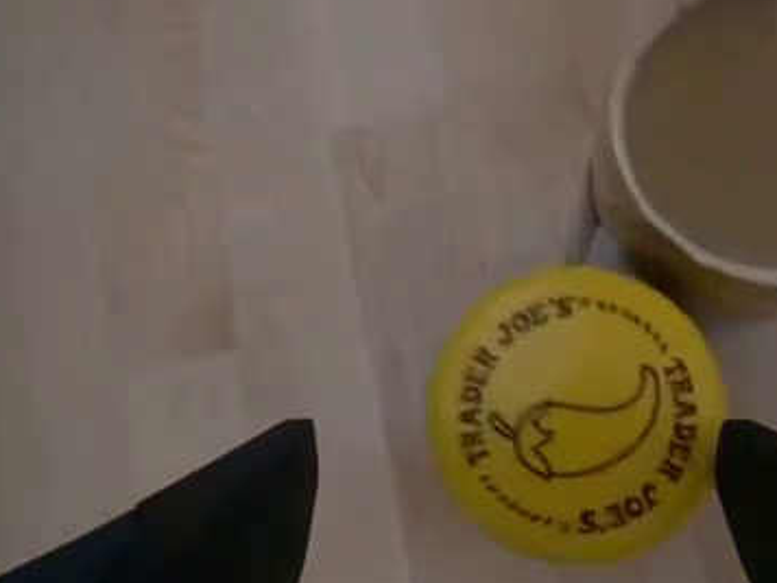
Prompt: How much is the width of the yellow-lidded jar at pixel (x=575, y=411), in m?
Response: Close to 0.047 m.

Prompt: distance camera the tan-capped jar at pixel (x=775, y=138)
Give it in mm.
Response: 124 mm.

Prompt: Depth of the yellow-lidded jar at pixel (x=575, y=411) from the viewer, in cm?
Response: About 11.3 cm from the camera.

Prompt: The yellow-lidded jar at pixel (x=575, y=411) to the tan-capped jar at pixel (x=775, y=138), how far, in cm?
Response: roughly 6.1 cm

